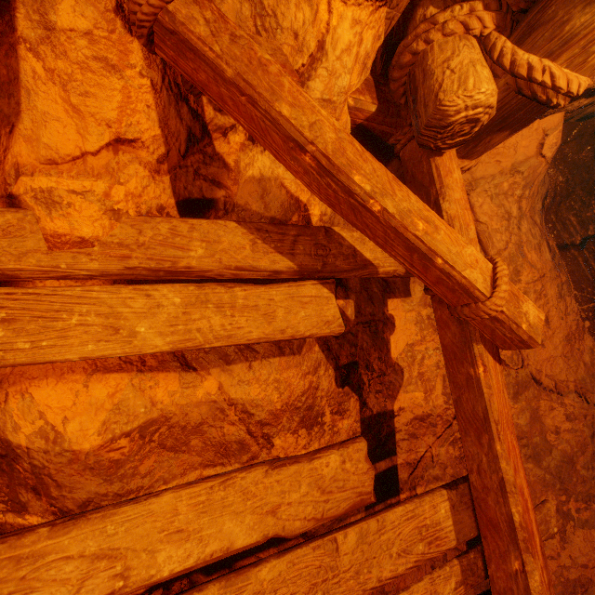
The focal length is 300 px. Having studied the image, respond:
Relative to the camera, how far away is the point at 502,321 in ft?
3.91

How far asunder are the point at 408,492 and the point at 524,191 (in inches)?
96.4

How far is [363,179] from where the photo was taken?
104 centimetres

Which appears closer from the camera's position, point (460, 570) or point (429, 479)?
point (460, 570)

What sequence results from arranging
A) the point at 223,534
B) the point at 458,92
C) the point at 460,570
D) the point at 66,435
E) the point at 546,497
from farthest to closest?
the point at 546,497 > the point at 460,570 > the point at 458,92 > the point at 66,435 > the point at 223,534

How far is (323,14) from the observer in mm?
1112

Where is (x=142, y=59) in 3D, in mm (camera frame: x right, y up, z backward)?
(-507, 777, -974)

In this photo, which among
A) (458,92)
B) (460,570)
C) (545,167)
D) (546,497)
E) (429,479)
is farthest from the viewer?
(545,167)

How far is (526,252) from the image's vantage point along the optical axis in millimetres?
2449

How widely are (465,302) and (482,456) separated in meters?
0.68

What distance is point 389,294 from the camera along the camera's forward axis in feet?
6.67

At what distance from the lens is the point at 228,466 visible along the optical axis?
4.57 feet

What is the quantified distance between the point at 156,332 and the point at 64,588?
2.40 feet

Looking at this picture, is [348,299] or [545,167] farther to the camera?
[545,167]

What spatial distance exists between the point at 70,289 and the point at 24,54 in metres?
0.72

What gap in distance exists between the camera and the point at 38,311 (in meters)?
0.94

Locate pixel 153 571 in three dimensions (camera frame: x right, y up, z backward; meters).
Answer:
(-0.43, -0.83, -0.90)

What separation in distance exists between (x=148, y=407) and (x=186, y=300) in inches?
20.0

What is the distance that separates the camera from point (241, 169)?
1430mm

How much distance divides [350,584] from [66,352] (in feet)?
4.33

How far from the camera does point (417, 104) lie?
130 cm

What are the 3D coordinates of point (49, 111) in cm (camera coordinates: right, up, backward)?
(-78, 58, -93)

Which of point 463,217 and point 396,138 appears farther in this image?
point 396,138
